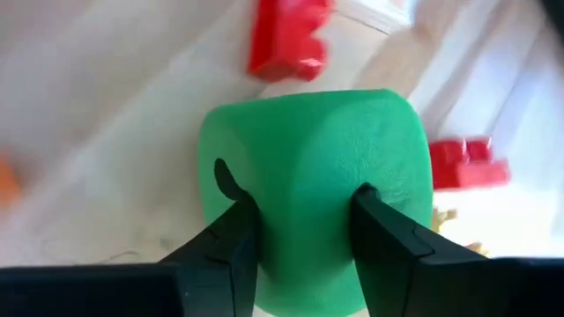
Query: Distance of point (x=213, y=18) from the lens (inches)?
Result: approx. 5.2 in
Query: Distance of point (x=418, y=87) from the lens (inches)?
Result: approx. 7.0 in
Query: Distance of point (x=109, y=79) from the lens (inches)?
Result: approx. 4.6 in
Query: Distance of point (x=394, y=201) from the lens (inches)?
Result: approx. 4.0 in
